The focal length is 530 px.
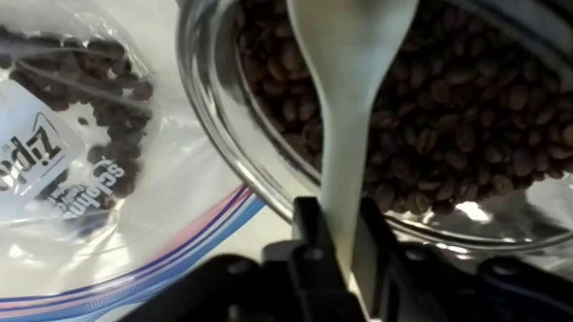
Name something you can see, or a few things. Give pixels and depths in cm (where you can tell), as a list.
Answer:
- pale plastic spoon (349, 57): 14.8 cm
- tilted glass jar (205, 57)

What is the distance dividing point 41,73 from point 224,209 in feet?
0.365

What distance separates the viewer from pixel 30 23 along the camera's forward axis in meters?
0.244

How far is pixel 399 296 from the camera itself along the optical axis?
12.3cm

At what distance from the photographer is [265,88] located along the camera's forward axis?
0.193 m

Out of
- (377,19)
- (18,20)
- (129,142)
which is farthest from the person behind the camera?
(129,142)

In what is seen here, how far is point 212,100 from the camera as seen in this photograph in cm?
18.6

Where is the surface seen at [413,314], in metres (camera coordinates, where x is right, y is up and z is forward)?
(0.026, -0.032, 0.113)

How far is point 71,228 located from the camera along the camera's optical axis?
0.207 meters

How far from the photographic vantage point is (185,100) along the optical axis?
278 mm

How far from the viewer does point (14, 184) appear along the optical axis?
19.7 cm

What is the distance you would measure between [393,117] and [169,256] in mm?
116

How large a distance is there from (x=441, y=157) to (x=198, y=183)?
148mm

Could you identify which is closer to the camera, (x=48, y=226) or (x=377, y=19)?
(x=377, y=19)

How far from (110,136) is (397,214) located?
158 millimetres

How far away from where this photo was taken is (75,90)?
25.6 cm

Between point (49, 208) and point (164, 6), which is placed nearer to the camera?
point (49, 208)

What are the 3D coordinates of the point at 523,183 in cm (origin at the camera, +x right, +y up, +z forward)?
(8.7, -0.9, 20.4)
